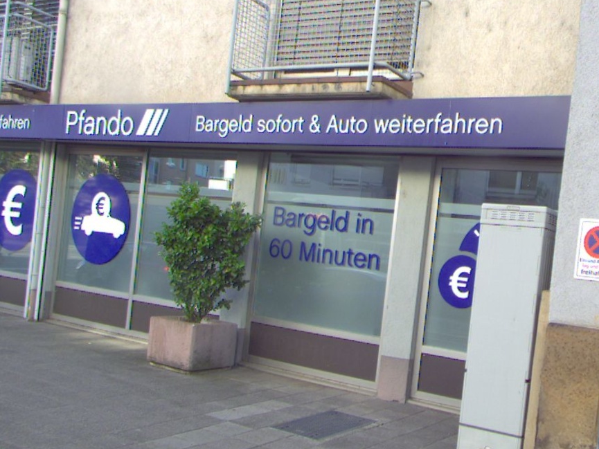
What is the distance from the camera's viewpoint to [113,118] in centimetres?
904

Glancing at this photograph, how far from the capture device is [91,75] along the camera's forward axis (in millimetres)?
10236

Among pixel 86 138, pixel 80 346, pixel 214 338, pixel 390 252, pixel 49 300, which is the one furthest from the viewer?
pixel 49 300

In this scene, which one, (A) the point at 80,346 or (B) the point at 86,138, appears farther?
(B) the point at 86,138

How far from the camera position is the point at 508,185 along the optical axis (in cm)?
838

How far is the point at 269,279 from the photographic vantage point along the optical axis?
27.3 feet

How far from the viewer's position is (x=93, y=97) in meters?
10.1

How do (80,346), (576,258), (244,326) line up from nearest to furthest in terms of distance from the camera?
(576,258), (244,326), (80,346)

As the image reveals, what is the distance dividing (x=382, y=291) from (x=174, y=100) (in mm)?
3811

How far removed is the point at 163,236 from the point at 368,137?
251 centimetres

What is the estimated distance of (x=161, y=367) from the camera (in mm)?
7575

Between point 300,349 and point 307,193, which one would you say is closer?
point 300,349

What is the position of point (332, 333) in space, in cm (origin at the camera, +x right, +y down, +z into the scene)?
(36, 113, 739)

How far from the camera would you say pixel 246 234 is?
775 centimetres

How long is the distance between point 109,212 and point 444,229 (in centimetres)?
498

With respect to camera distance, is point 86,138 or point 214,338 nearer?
point 214,338

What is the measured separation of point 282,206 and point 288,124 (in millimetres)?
1416

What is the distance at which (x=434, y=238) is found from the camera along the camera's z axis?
675cm

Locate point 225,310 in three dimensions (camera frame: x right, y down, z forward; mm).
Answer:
(-843, 983, 8191)

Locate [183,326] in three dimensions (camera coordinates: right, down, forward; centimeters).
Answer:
(-119, 104, 742)

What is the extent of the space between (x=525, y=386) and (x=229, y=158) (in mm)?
5976

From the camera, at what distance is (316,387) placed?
285 inches

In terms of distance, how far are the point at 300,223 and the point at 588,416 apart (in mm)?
4280
